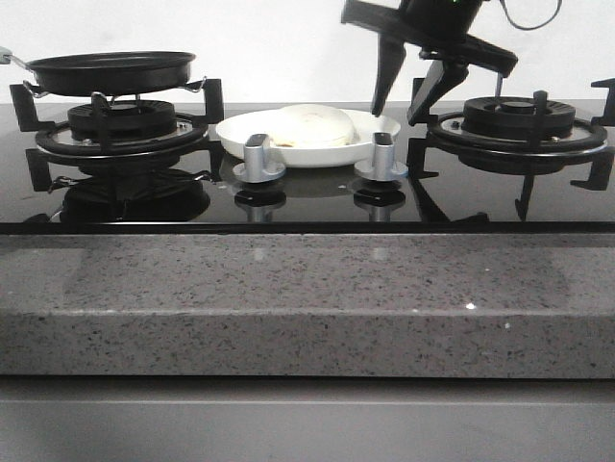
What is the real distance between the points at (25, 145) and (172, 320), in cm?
74.9
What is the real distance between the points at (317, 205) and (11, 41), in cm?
56.9
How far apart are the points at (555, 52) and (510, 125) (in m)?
0.383
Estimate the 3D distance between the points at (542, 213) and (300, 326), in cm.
75.7
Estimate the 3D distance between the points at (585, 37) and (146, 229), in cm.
75.5
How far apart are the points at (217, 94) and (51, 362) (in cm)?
35.9
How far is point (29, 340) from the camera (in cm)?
23.9
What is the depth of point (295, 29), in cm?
74.5
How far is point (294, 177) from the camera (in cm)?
40.8
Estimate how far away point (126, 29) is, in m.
0.751
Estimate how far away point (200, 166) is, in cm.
82.7
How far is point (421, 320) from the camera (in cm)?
23.1
